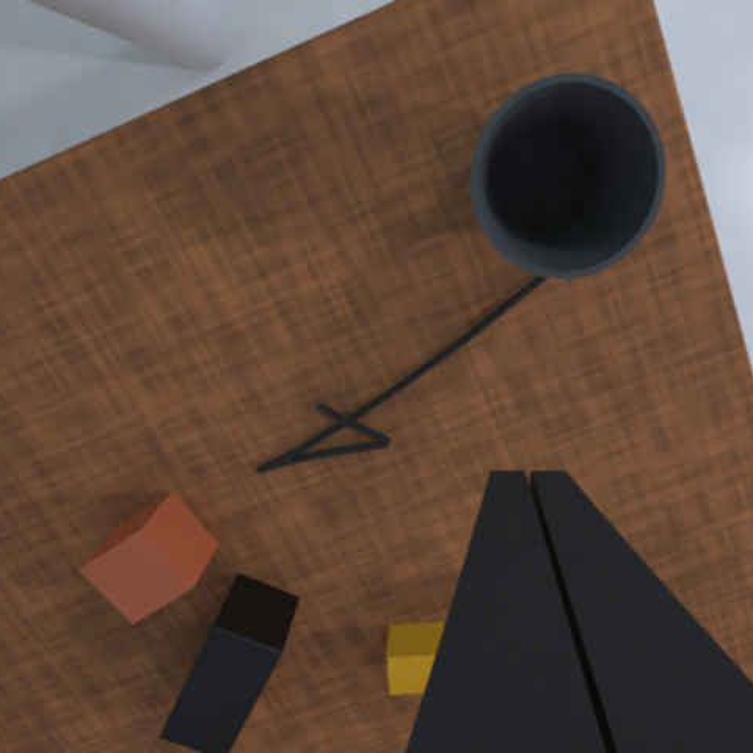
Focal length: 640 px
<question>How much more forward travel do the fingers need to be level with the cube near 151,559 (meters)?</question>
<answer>0.201 meters</answer>
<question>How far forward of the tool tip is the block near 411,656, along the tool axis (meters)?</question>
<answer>0.213 meters</answer>
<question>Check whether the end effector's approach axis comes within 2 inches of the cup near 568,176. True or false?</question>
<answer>false</answer>
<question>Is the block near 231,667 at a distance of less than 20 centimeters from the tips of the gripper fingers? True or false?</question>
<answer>false</answer>
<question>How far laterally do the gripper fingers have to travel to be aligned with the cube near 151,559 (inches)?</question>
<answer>left: 6.6 inches</answer>
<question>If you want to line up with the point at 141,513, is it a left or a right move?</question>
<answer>left</answer>
